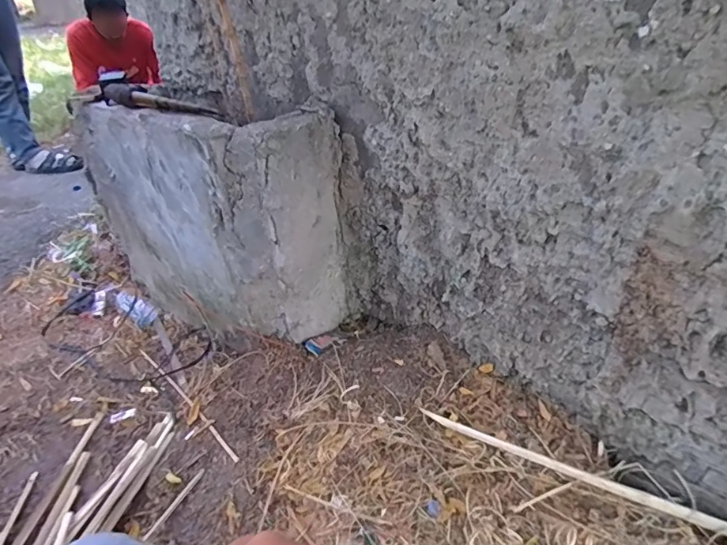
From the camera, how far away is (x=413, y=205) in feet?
3.279

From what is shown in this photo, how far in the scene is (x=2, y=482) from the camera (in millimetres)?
1010

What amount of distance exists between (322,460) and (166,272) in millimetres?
695

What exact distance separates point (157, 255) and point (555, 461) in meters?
1.097

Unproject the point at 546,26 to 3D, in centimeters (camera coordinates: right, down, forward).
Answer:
(26.9, -36.2, 69.7)

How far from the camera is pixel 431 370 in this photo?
1072mm

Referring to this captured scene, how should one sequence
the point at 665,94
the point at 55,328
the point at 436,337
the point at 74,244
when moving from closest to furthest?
the point at 665,94 → the point at 436,337 → the point at 55,328 → the point at 74,244

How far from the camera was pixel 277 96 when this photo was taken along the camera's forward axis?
1100 mm

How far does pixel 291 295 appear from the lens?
1.079 m

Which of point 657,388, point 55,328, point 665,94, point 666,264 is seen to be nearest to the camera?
point 665,94

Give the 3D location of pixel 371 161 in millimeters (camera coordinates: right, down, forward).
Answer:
(18, -237, 1013)

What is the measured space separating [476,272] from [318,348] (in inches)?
16.55

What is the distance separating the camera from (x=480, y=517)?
85.4cm

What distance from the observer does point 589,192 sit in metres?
0.770

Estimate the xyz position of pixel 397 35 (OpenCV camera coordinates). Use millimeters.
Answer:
(62, -427, 853)

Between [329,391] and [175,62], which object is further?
[175,62]

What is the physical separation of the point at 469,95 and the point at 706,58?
1.084 ft

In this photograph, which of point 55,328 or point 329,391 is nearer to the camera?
point 329,391

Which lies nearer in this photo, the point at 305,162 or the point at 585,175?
the point at 585,175

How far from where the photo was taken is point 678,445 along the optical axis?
88.4cm

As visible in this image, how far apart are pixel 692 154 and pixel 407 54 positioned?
0.486m

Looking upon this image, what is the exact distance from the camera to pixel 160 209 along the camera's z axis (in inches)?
45.17

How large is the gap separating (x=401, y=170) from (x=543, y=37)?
0.351 meters
